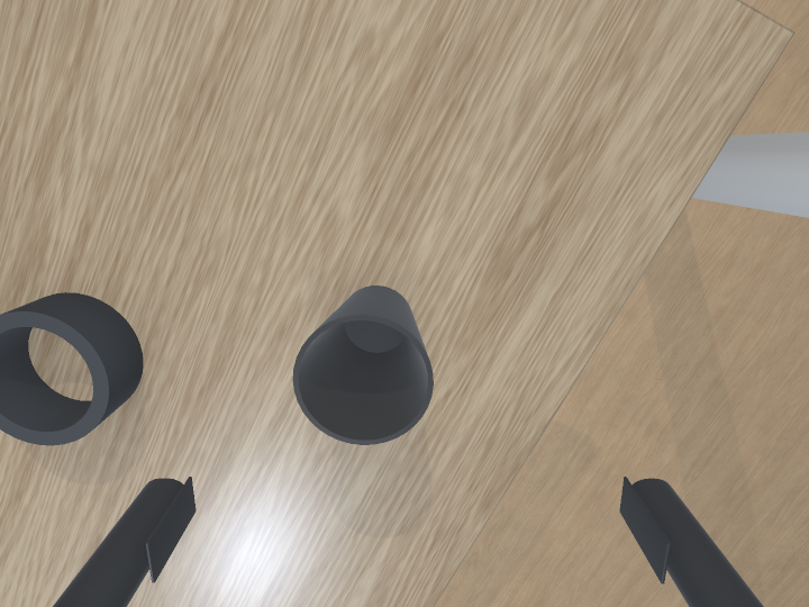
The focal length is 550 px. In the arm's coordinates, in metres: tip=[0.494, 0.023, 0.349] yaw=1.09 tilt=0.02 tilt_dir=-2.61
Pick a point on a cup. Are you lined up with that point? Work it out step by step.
Cup: at (365, 370)
Going straight down, the gripper lands at: (412, 267)
Gap right in the picture ~ -0.032 m
Gap up in the picture ~ -0.065 m
Picture right, in the arm's axes = (cos(yaw), sin(yaw)) = (cos(1.09), sin(1.09)) = (0.462, 0.887)
Picture up, in the arm's axes = (-sin(yaw), cos(yaw)) = (-0.887, 0.462)
Move = gap right * picture right + gap up * picture up = -0.032 * (0.462, 0.887) + (-0.065) * (-0.887, 0.462) = (0.043, -0.058) m
New position = tip + move = (0.494, 0.023) + (0.043, -0.058) = (0.537, -0.035) m
Length of the move = sqrt(0.043**2 + (-0.058)**2) = 0.072 m
Lined up (within 0.02 m)? 0.072 >= 0.02, so no
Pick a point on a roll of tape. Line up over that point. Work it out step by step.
Roll of tape: at (98, 345)
Going straight down, the gripper lands at: (412, 267)
Gap right in the picture ~ -0.209 m
Gap up in the picture ~ -0.044 m
Picture right, in the arm's axes = (cos(yaw), sin(yaw)) = (cos(1.09), sin(1.09)) = (0.462, 0.887)
Picture up, in the arm's axes = (-sin(yaw), cos(yaw)) = (-0.887, 0.462)
Move = gap right * picture right + gap up * picture up = -0.209 * (0.462, 0.887) + (-0.044) * (-0.887, 0.462) = (-0.058, -0.206) m
New position = tip + move = (0.494, 0.023) + (-0.058, -0.206) = (0.436, -0.183) m
Length of the move = sqrt((-0.058)**2 + (-0.206)**2) = 0.214 m
Lined up already (within 0.02 m)? 0.214 >= 0.02, so no
